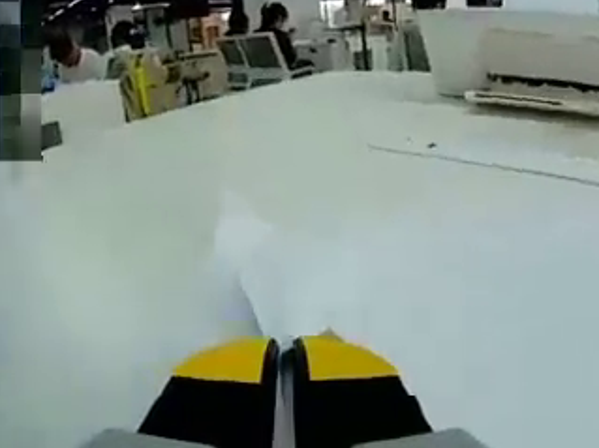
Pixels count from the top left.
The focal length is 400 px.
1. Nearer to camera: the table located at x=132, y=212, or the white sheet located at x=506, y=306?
white sheet
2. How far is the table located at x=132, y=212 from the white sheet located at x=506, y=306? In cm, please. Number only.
27.4
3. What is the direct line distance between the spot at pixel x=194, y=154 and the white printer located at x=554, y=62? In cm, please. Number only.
54.7
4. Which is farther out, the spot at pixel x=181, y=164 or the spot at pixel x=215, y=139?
spot at pixel x=215, y=139
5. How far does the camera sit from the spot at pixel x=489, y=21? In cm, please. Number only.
48.2
